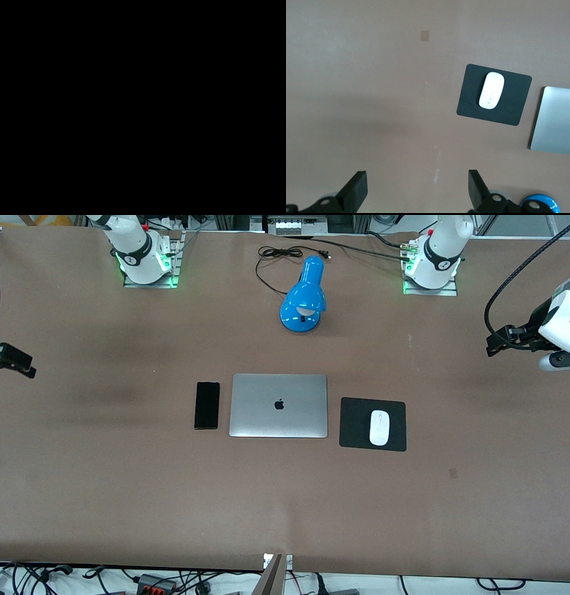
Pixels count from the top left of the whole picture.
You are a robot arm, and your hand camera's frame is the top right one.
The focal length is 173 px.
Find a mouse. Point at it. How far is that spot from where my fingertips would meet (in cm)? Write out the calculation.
Where the fingertips would meet: pixel (418, 173), depth ~ 16.4 cm
Mouse: pixel (491, 90), depth ~ 51.6 cm
Forward = object depth - fingertip depth = 51.6 - 16.4 = 35.2 cm
Right of the fingertips ~ 19.8 cm
Down from the fingertips ~ -11.7 cm
Distance = sqrt(forward**2 + right**2 + down**2) = sqrt(35.2**2 + 19.8**2 + (-11.7)**2) = 42.0 cm
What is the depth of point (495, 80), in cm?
51.3
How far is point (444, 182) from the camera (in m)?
0.598
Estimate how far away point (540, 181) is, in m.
0.592
